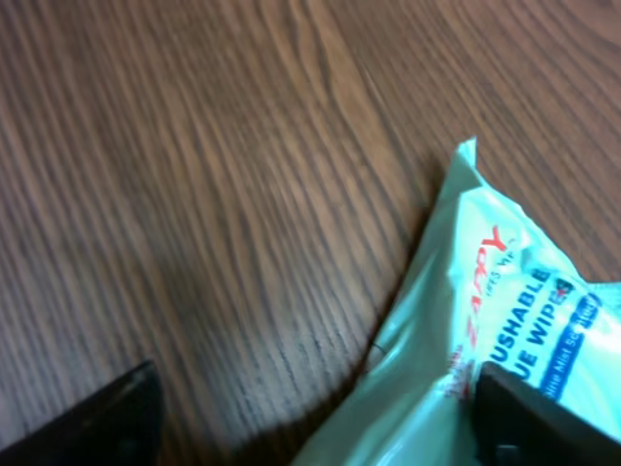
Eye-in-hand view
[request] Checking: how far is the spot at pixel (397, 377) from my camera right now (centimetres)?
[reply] Estimated at 9.4 cm.
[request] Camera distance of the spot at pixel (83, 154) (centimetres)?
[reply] Approximately 11.1 cm.
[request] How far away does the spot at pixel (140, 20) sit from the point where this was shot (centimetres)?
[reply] Depth: 12.3 cm.
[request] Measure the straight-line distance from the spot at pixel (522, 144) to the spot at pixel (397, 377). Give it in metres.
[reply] Around 0.095 m.
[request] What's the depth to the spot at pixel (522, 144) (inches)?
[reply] The depth is 5.6 in.
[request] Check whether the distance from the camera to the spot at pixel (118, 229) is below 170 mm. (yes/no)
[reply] Yes
